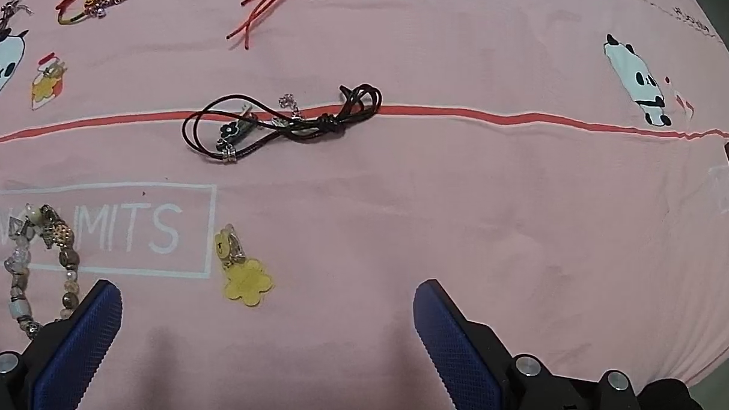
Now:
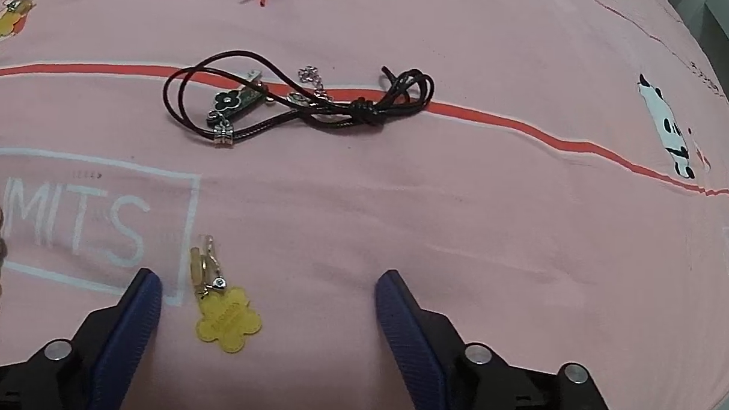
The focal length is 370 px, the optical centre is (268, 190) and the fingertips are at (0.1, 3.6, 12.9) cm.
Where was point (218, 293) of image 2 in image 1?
[239, 263]
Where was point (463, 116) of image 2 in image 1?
[411, 113]
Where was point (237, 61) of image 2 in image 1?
[231, 102]
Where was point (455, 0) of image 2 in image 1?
[408, 10]
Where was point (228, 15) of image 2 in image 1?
[222, 61]
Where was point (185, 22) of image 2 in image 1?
[190, 73]
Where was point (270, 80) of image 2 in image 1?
[258, 110]
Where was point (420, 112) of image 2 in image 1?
[373, 116]
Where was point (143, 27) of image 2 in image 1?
[159, 81]
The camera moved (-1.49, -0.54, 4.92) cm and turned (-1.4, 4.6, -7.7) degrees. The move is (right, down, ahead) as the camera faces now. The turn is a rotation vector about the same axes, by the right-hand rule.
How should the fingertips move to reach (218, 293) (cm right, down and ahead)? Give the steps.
Same point in image 1: (239, 263)
Lens distortion: small
Corrected for the turn = (239, 263) rotated by (1.4, -4.6, 7.7) degrees = (200, 248)
Disparity in y = 248 − 293 = -45 px
Pixels from centre = 248 − 190 = 58 px
Depth = (focal length × move down − pixels from centre × move ahead) / disparity = (370 × (-0.54) − 58 × 4.92) / (-45) = (-199.8 − 285.36) / (-45) = -485.16 / (-45) = 10.8 cm
Right of the camera = (x − centre x) × depth / focal length = (218 − 268) × 10.8 / 370 = -1.5 cm
Down from the camera = (y − centre y) × depth / focal length = (293 − 190) × 10.8 / 370 = 3.0 cm
Offset = (right, down, depth) − fingertips = (-1.5, 3.0, 10.8) − (0.1, 3.6, 12.9) = (-1.6, -0.6, -2.1) cm
Is that point where the fingertips would close? maybe
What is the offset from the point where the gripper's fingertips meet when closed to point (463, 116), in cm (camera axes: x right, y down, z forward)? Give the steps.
Same point in image 1: (411, 113)
Lens distortion: too large to triangulate
Depth by eye ≈ 13.8 cm
Right of the camera ≈ 8.2 cm
Down from the camera ≈ -3.1 cm
Offset = (right, down, depth) − fingertips = (8.2, -3.1, 13.8) − (0.1, 3.6, 12.9) = (8.1, -6.7, 0.9) cm
Is that point where the fingertips would close? no
